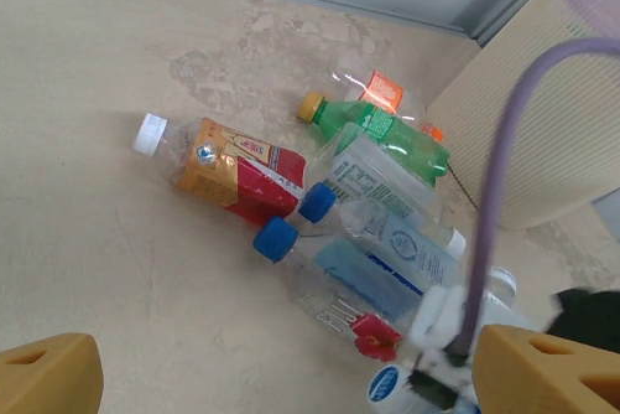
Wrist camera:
**How much lateral travel brings the tool tip in line with the green bottle? Roughly is fine.**
Right: 13 centimetres

**What's the distance from my viewpoint to the green bottle? Roughly is fine.**
About 48 centimetres

